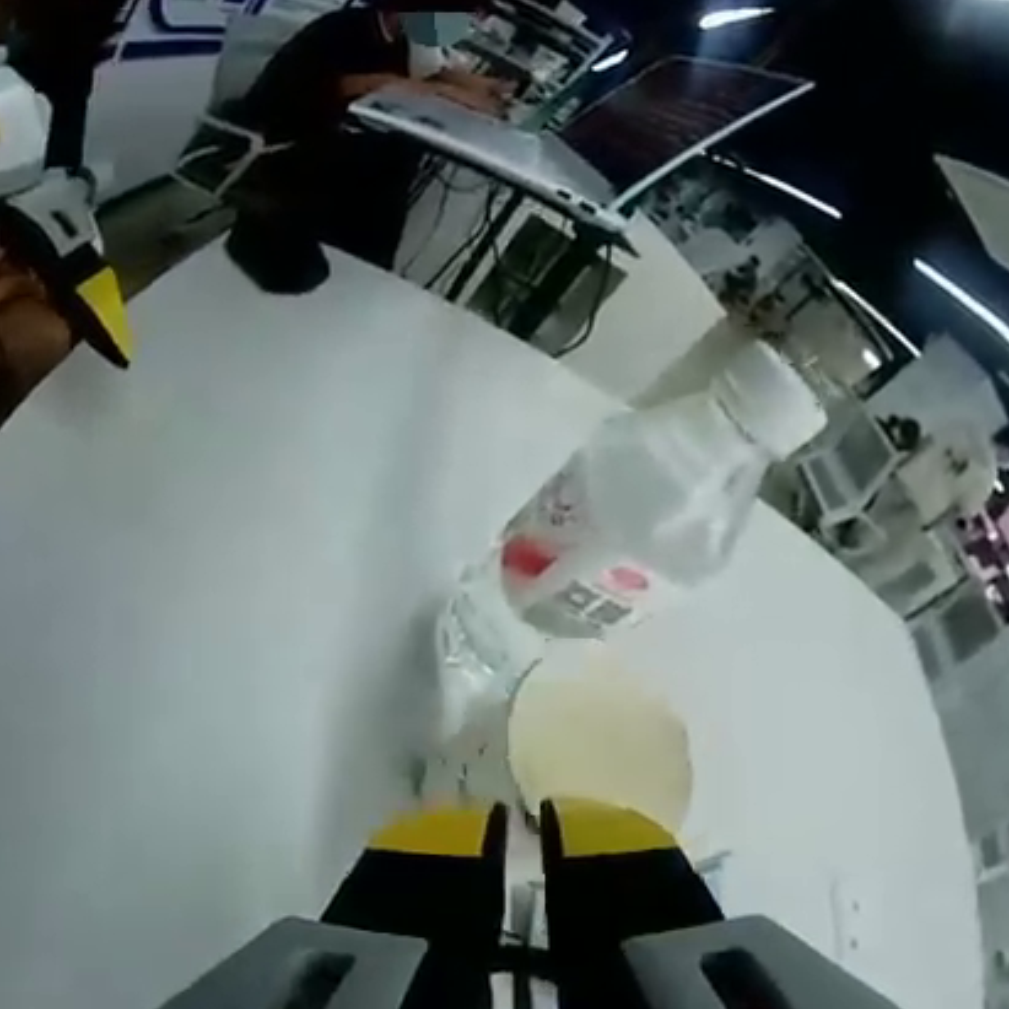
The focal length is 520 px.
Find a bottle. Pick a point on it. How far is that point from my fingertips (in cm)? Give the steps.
Where the fingertips would meet: pixel (563, 781), depth ≈ 12.8 cm
Bottle: pixel (639, 521), depth ≈ 15.1 cm
Forward = object depth - fingertip depth = 15.1 - 12.8 = 2.3 cm
Right of the fingertips ≈ 2.4 cm
Down from the fingertips ≈ -6.9 cm
Total distance = √(forward² + right² + down²) = √(2.3² + 2.4² + (-6.9)²) = 7.7 cm
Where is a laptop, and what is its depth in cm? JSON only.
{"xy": [590, 168], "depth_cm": 42.2}
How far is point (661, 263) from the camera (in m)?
1.578
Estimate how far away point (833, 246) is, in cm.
356.5
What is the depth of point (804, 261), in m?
3.814
